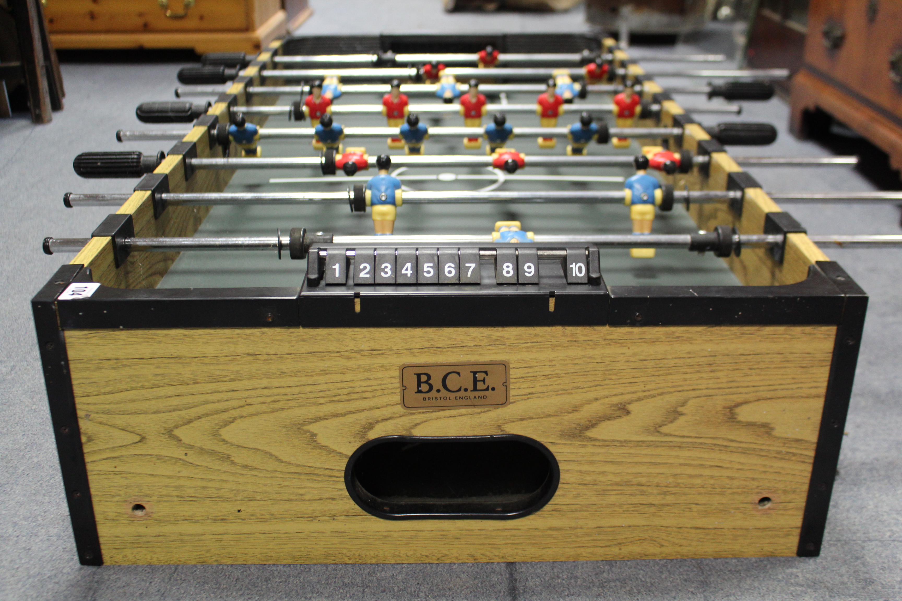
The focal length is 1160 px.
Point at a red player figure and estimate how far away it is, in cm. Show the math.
Position in the image: (395, 111)
Edges: (394, 79), (396, 147)
Size in the image = √((396 - 394)² + (147 - 79)²) = 68 px
Actual size ≈ 8.5 cm
Depth = focal length · actual size / size in the image = 1160 · 8.5 / 68 = 145.0 cm
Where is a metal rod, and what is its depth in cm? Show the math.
Position in the image: (347, 194)
Edges: (66, 200), (737, 194)
Size in the image = √((737 - 66)² + (200 - 194)²) = 671 px
Actual size ≈ 66.4 cm
Depth = focal length · actual size / size in the image = 1160 · 66.4 / 671 = 114.8 cm
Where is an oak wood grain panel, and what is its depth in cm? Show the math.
Position in the image: (336, 392)
Edges: (87, 446), (813, 435)
Size in the image = √((813 - 87)² + (446 - 435)²) = 726 px
Actual size ≈ 61.1 cm
Depth = focal length · actual size / size in the image = 1160 · 61.1 / 726 = 97.6 cm
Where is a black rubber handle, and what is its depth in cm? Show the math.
Position in the image: (116, 164)
Edges: (72, 166), (161, 161)
Size in the image = √((161 - 72)² + (166 - 161)²) = 89 px
Actual size ≈ 9.3 cm
Depth = focal length · actual size / size in the image = 1160 · 9.3 / 89 = 121.2 cm
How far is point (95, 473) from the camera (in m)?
0.98
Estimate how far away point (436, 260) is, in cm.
95.5
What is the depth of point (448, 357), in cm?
95.2
